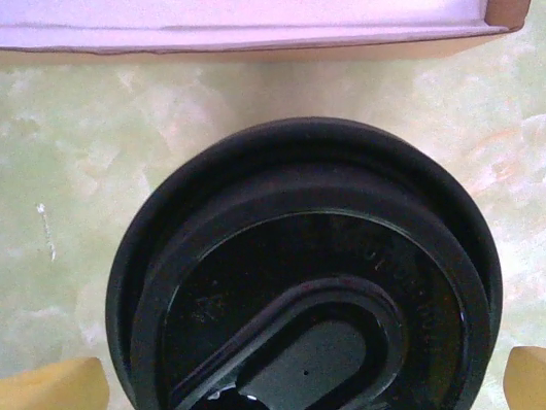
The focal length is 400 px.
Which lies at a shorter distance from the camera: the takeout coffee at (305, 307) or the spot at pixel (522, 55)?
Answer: the takeout coffee at (305, 307)
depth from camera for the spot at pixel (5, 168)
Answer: 0.191 m
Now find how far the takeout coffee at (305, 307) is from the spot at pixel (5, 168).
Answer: 0.180 m
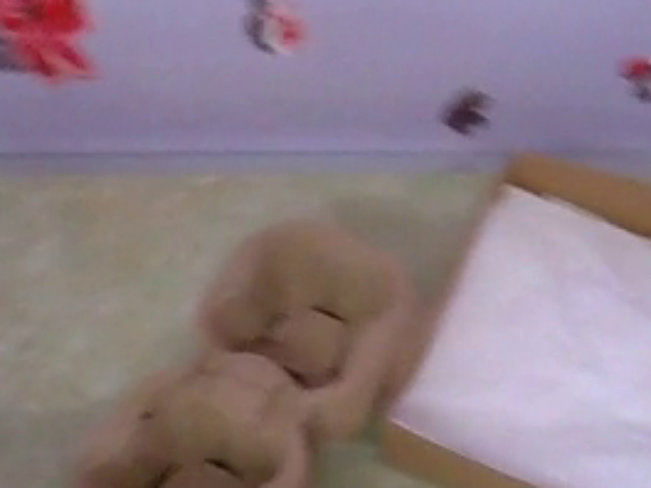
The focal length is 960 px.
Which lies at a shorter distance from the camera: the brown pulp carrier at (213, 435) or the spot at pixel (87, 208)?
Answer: the brown pulp carrier at (213, 435)
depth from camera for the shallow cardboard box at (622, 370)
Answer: 0.544 m
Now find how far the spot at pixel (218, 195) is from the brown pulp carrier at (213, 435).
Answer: 0.233 m
